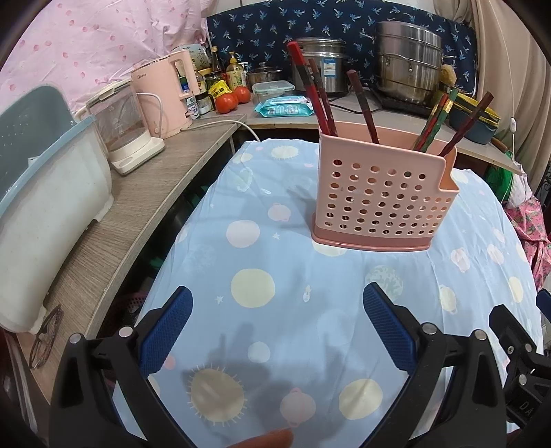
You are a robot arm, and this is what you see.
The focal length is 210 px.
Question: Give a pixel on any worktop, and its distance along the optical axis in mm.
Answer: x=276, y=276, 250 millimetres

